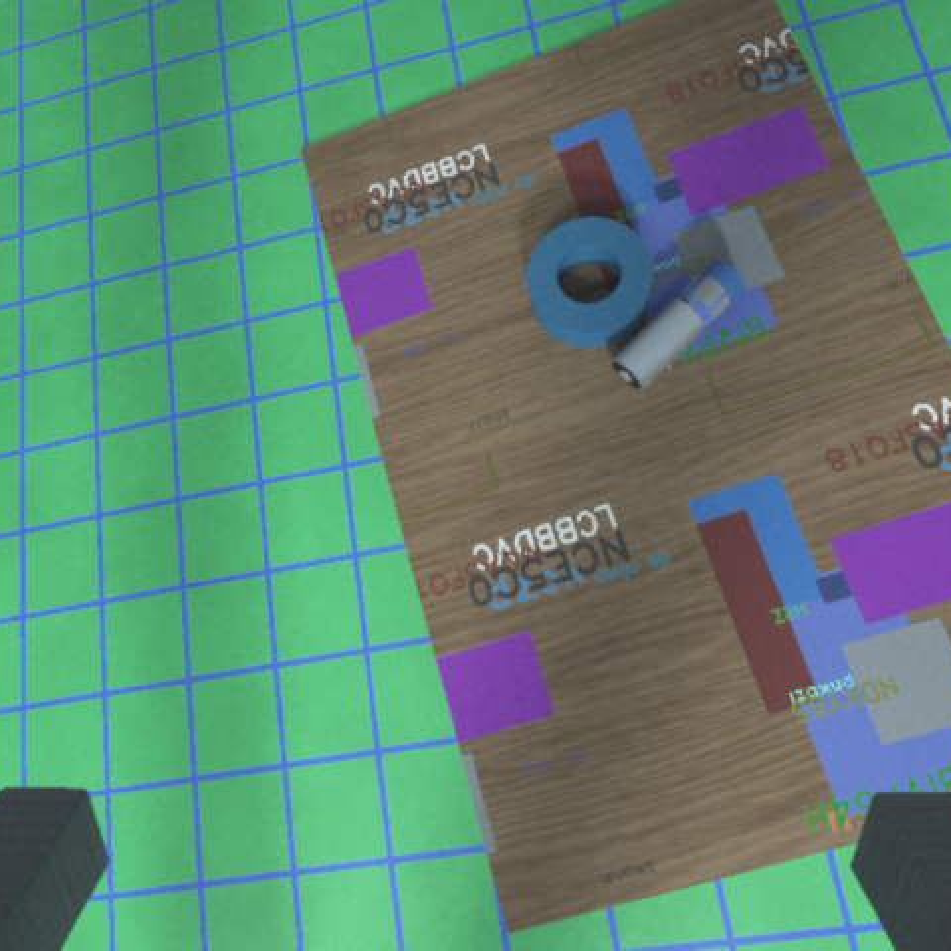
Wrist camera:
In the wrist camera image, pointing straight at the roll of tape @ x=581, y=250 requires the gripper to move up.
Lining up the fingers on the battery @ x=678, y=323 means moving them 9.2 cm to the right and 0.2 cm up.
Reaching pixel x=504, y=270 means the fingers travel 1.1 cm to the right, 1.9 cm up and 32.5 cm forward.
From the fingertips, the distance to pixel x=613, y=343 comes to 29.8 cm.
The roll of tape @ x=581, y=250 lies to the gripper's right.
